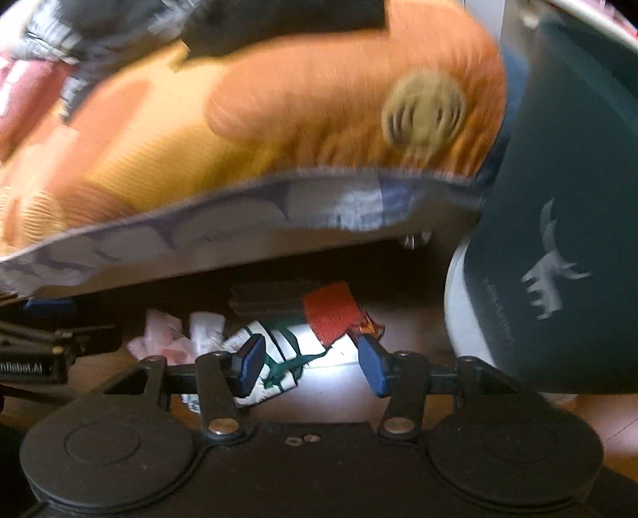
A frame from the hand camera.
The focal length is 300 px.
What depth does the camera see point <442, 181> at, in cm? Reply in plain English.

Relative to the camera, point <442, 181> sits at a depth of 23.9 centimetres.

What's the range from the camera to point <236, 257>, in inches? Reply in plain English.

The z-distance from the camera to point <236, 257> is 14.5 inches.

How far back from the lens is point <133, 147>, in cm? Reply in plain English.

Point <133, 147> appears at a camera distance of 21.1 centimetres.

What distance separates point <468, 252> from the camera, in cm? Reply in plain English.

The camera sees point <468, 252> at a depth of 30.3 centimetres.

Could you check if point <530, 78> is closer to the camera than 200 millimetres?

yes

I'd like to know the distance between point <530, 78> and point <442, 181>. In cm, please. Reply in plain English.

The vector from point <530, 78> to point <442, 181> has a length of 13.5 centimetres.

